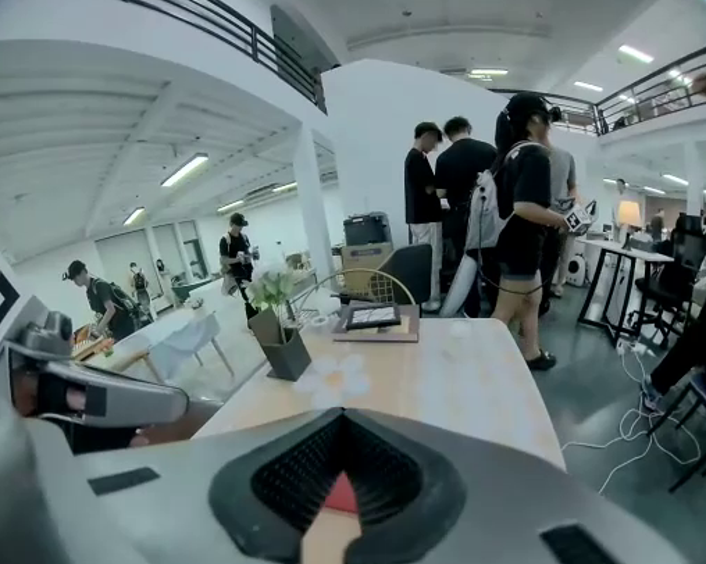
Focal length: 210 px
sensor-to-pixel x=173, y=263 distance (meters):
4.2
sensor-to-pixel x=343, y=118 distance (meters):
2.8
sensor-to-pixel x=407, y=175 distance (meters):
1.8
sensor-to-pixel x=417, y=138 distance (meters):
1.7
